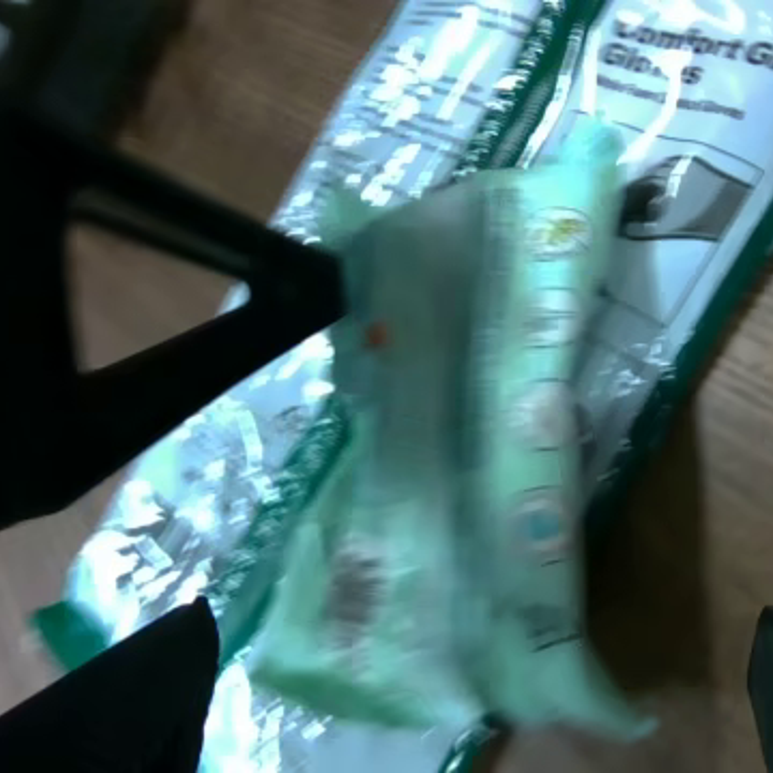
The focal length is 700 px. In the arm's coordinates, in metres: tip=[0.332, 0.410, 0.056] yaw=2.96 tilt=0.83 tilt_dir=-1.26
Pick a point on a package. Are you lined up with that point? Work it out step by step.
Package: pixel (735, 84)
Where the gripper would land if lowered straight down: (571, 628)
Error right in the image: about 0.036 m
Error up in the image: about 0.111 m
Image right, in the arm's axes = (cos(yaw), sin(yaw)) = (cos(2.96), sin(2.96)) = (-0.984, 0.181)
Image up, in the arm's axes = (-sin(yaw), cos(yaw)) = (-0.181, -0.984)
Move = error right * image right + error up * image up = 0.036 * (-0.984, 0.181) + 0.111 * (-0.181, -0.984) = (-0.056, -0.103) m
Target = tip + move = (0.332, 0.410) + (-0.056, -0.103) = (0.276, 0.307) m
Length of the move = sqrt((-0.056)^2 + (-0.103)^2) = 0.117 m
Lined up (within 0.02 m)? 0.117 >= 0.02, so no
